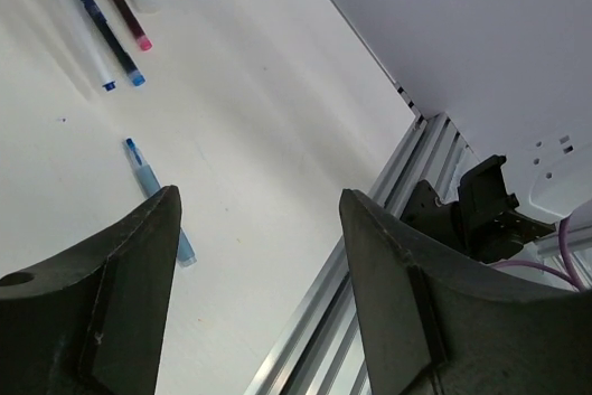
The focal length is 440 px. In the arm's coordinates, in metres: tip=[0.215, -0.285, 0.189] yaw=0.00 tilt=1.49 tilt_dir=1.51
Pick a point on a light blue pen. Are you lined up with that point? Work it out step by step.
Light blue pen: at (147, 178)
Going straight down, the gripper lands at: (85, 307)
Error right in the picture ≈ 0.020 m
Error up in the picture ≈ 0.095 m
Picture right, in the arm's axes = (cos(yaw), sin(yaw)) = (cos(0.00), sin(0.00)) = (1.000, 0.000)
Picture up, in the arm's axes = (-sin(yaw), cos(yaw)) = (0.000, 1.000)
Move = error right * picture right + error up * picture up = 0.020 * (1.000, 0.000) + 0.095 * (0.000, 1.000) = (0.020, 0.095) m
New position = tip + move = (0.215, -0.285) + (0.020, 0.095) = (0.235, -0.190) m
Distance to move = sqrt(0.020^2 + 0.095^2) = 0.097 m
Lined up (within 0.02 m)? 0.097 >= 0.02, so no
